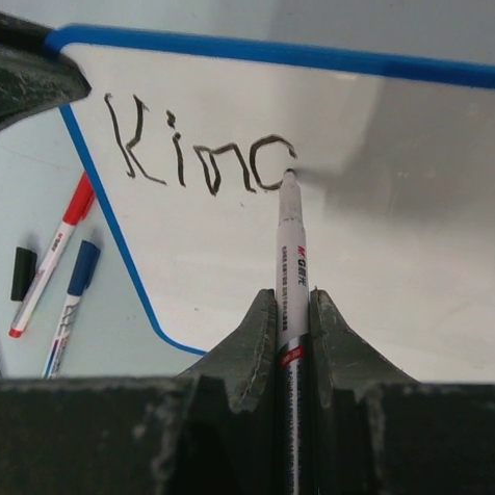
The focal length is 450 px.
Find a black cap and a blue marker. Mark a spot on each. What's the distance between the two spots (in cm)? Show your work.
Black cap: at (26, 256), depth ≈ 34.8 cm
Blue marker: at (87, 256), depth ≈ 33.7 cm
Offset in the image plane ≈ 5.4 cm
Depth offset = 34.8 - 33.7 = 1.1 cm
Distance = √(offset in the image plane² + depth offset²) = √(5.4² + 1.1²) = 5.5 cm
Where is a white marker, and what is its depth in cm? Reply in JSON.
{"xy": [292, 287], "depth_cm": 13.5}
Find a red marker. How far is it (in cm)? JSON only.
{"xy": [38, 287], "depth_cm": 34.4}
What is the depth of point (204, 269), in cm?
23.5
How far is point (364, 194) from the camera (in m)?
0.17
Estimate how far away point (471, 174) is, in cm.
15.3
